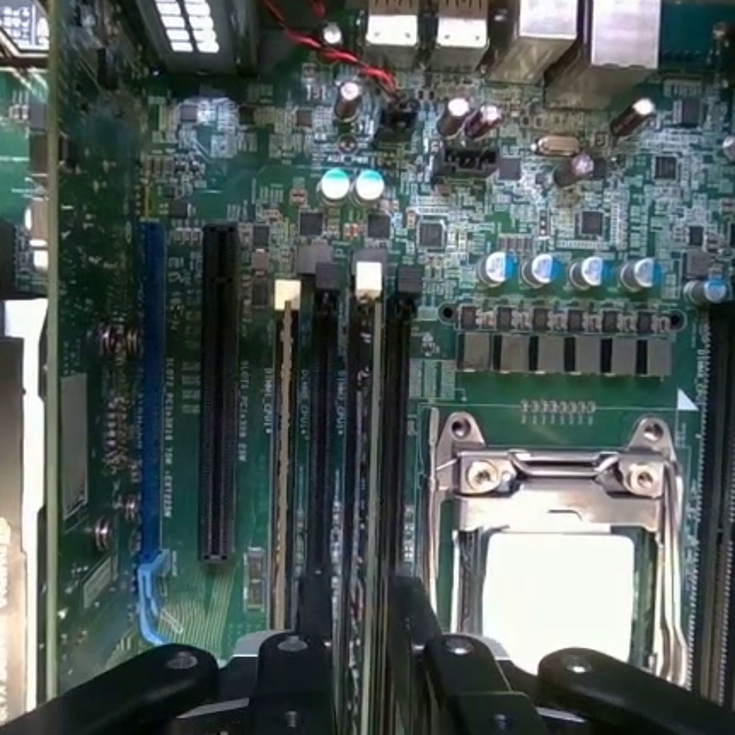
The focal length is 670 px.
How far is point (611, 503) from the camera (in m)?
0.187
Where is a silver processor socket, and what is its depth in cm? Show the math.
Location: (560, 539)
Opposite edges: (453, 546), (678, 551)
Span in the image = √((678 − 453)² + (551 − 546)²) = 225 px
True span ≈ 6.6 cm
Depth = focal length × true span ÷ span in the image = 670 × 6.6 ÷ 225 = 19.7 cm
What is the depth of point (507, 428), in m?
0.189
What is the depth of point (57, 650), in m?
0.118
